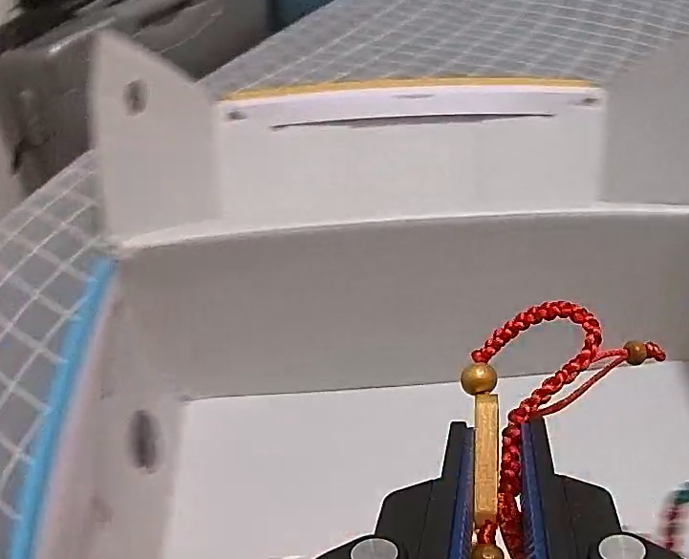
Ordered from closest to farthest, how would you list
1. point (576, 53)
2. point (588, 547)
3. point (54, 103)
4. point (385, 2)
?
point (588, 547)
point (54, 103)
point (576, 53)
point (385, 2)

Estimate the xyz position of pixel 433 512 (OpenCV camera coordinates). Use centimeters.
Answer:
(1.3, 3.7, 8.6)

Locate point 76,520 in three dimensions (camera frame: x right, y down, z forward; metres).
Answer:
(-0.115, 0.093, 0.208)

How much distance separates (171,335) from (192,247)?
64 mm

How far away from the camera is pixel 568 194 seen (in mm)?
478

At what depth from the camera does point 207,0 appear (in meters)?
0.840

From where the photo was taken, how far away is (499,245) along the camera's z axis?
0.274 meters

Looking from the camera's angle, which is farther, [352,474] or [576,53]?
[576,53]

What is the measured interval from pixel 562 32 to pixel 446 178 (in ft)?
1.730

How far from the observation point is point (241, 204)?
0.501 m

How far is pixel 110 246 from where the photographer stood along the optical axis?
11.07 inches

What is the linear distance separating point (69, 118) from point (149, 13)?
0.196m

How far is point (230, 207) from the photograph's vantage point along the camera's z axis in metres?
0.502

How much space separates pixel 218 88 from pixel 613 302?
63.8cm

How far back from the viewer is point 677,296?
0.291m

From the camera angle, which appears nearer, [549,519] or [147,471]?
[549,519]

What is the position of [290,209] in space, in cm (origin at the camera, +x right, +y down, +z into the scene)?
(-4.6, -5.9, 49.6)

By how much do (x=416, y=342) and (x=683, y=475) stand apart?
169 mm

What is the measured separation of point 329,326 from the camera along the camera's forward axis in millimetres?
312

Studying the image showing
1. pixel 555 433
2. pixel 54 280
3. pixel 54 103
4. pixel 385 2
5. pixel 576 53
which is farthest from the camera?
pixel 385 2

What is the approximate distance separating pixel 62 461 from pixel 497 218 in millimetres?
218

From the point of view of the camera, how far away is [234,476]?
0.314 meters

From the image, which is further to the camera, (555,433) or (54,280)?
(54,280)
